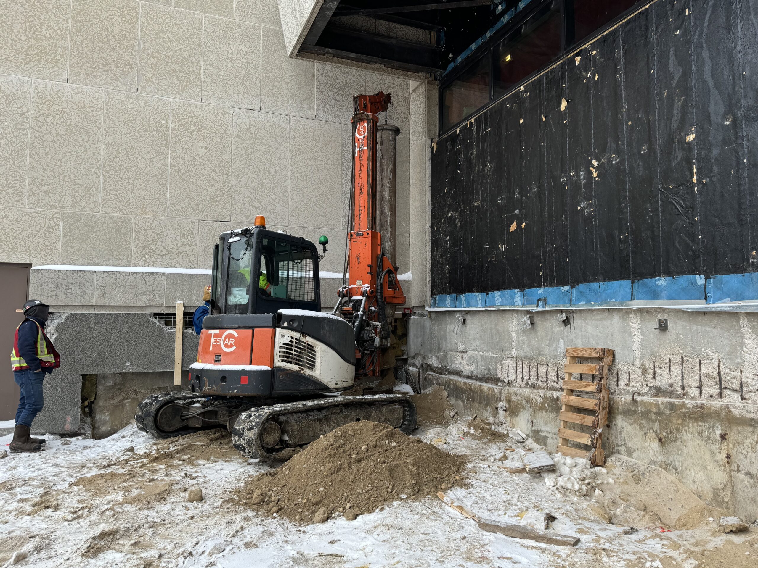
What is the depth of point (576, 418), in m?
5.082
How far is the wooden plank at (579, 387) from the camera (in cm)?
514.1
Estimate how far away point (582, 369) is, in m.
5.156
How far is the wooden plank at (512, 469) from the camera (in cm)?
515.2
